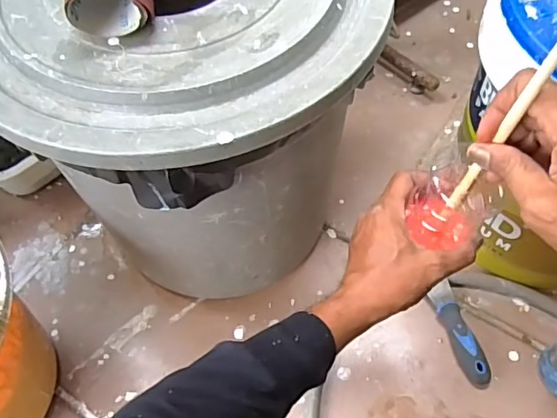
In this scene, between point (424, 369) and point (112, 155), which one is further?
point (424, 369)

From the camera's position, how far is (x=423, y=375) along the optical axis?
681mm

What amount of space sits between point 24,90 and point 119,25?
0.095 m

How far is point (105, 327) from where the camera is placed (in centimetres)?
73.1

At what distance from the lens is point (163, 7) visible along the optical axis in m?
0.471

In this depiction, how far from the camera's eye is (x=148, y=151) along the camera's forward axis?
379mm

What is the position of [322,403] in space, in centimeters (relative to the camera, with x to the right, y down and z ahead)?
(5.7, 24.8, 66.4)

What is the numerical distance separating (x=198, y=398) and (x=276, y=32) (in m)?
0.293

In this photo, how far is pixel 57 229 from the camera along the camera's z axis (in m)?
0.810

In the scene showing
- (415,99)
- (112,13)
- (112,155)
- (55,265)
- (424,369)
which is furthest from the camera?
(415,99)

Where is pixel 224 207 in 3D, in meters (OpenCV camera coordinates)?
(-0.054, -0.002, 0.510)

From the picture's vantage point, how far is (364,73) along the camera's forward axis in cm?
43.5

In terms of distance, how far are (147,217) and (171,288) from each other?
0.238 m

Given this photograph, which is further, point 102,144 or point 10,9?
point 10,9

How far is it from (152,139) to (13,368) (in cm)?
32.6

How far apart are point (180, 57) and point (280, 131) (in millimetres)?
106

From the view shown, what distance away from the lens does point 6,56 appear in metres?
0.430

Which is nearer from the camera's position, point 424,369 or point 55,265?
point 424,369

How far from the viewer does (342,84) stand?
1.354ft

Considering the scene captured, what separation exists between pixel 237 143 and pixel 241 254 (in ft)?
0.844

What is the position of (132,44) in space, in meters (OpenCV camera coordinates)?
(-0.123, -0.138, 0.424)

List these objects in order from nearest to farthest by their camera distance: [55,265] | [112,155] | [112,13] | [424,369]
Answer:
1. [112,155]
2. [112,13]
3. [424,369]
4. [55,265]

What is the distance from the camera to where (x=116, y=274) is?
0.767 m
